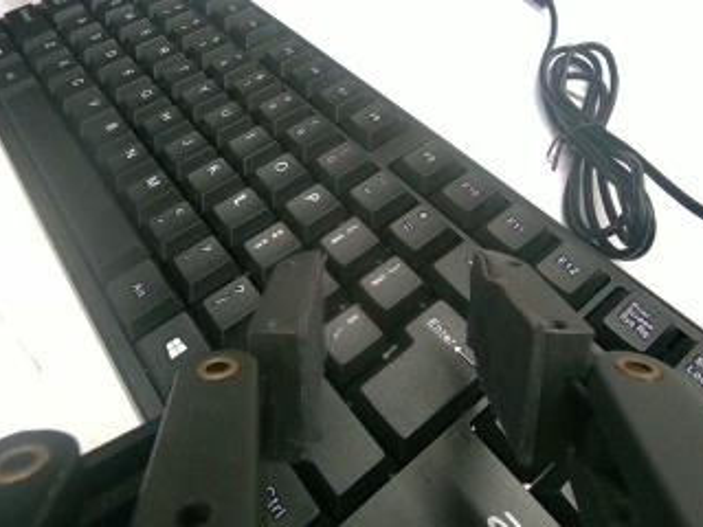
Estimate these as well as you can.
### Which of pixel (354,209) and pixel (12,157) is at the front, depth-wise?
pixel (354,209)

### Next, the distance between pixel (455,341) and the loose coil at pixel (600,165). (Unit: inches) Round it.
roughly 4 in

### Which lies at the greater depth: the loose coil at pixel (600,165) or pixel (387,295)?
the loose coil at pixel (600,165)

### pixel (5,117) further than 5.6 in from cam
yes

